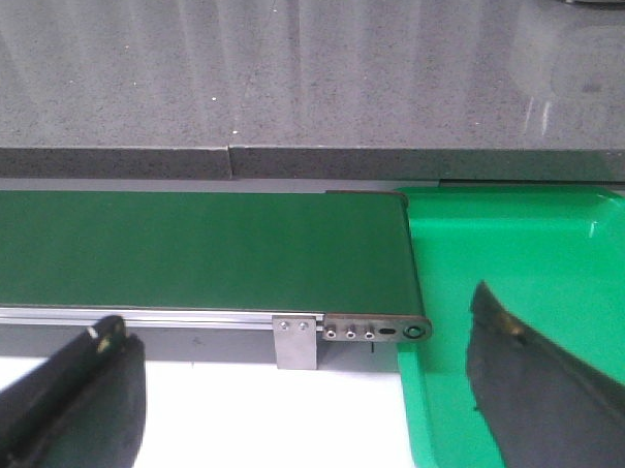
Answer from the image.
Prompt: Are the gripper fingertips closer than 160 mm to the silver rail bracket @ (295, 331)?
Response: no

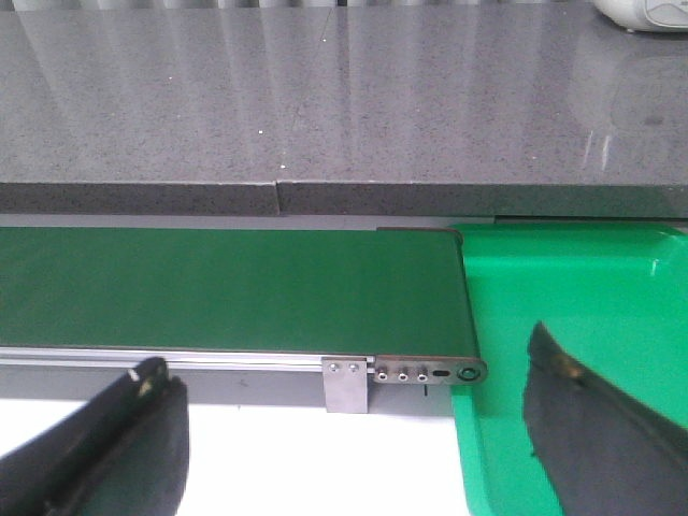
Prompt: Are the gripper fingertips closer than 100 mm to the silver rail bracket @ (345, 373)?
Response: no

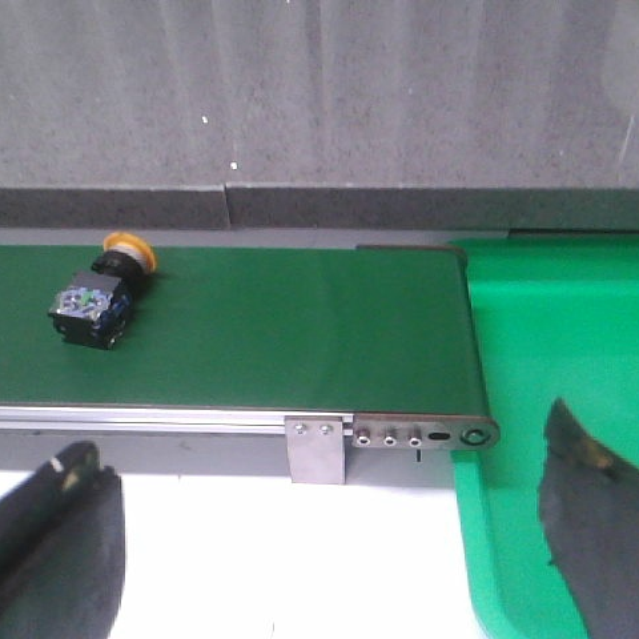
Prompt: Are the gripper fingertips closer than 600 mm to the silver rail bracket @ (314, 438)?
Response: yes

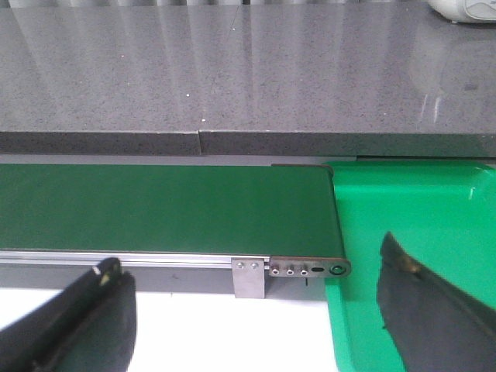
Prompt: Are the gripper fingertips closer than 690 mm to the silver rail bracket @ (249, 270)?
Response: yes

